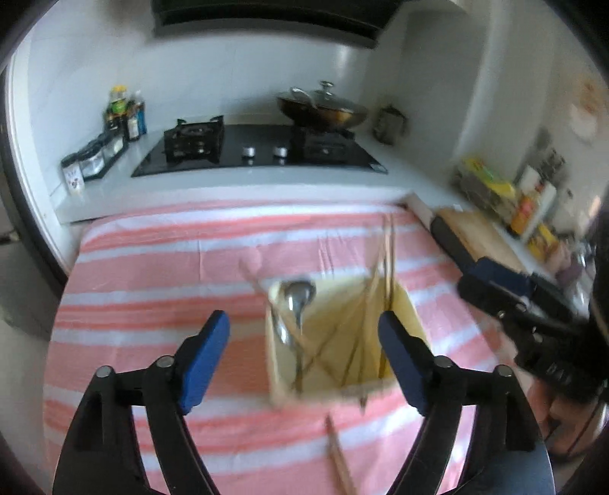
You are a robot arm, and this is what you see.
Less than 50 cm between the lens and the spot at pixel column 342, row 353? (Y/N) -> Y.
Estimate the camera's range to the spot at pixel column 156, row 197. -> About 44.4 cm.
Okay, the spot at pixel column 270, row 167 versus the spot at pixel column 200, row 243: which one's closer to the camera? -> The spot at pixel column 200, row 243.
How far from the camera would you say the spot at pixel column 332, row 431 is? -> About 23.3 cm.
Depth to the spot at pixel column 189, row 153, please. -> About 59.8 cm.
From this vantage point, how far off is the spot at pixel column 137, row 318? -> About 29.4 cm.
